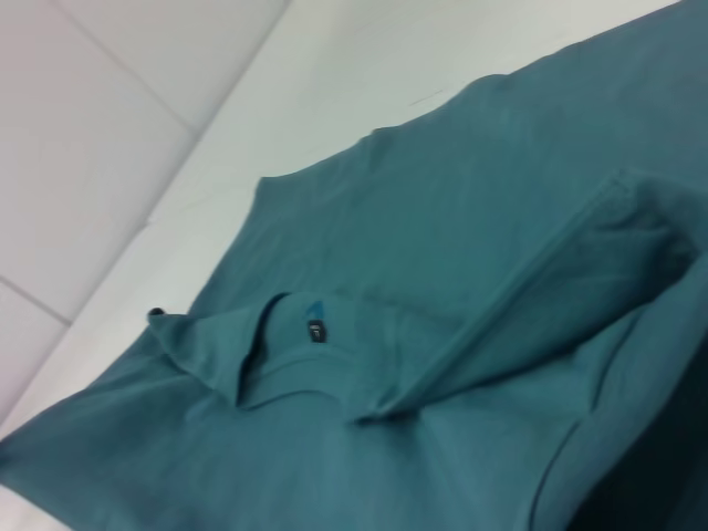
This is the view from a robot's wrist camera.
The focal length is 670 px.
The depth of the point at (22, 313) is 92.0 cm.
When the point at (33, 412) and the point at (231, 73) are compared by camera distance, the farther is the point at (231, 73).
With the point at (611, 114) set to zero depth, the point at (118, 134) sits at 65.5 cm.
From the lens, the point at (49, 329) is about 93.9 cm away.
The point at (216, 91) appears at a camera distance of 117.6 cm.
